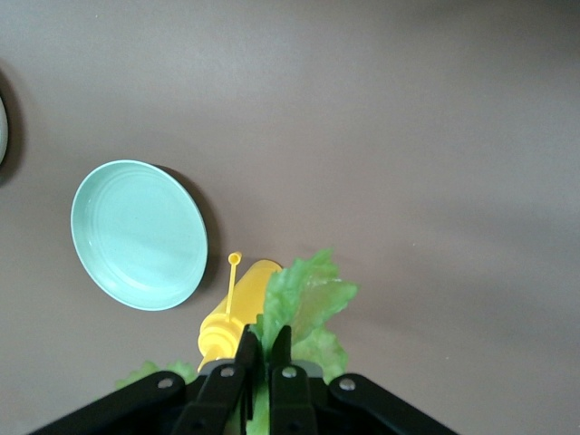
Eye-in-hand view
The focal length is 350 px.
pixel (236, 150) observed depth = 40.8 centimeters
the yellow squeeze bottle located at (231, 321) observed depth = 30.3 centimeters
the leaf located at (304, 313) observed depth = 16.3 centimeters
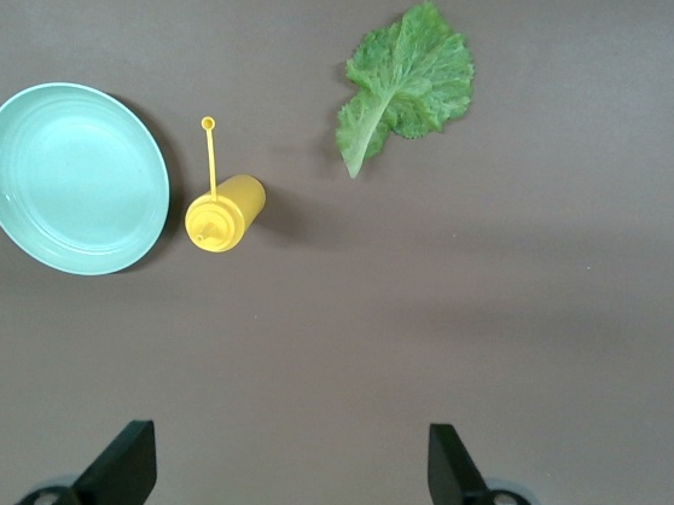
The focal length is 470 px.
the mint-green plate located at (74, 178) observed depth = 49.7 centimeters
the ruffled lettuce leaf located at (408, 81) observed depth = 45.4 centimeters
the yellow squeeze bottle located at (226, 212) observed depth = 36.3 centimeters
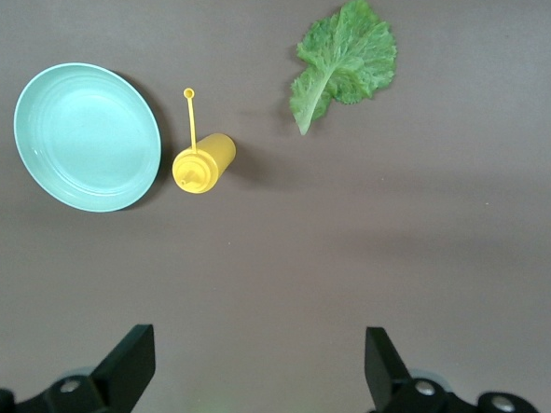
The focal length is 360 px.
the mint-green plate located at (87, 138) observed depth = 50.8 centimeters
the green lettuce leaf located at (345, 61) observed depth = 44.1 centimeters
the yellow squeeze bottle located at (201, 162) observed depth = 36.3 centimeters
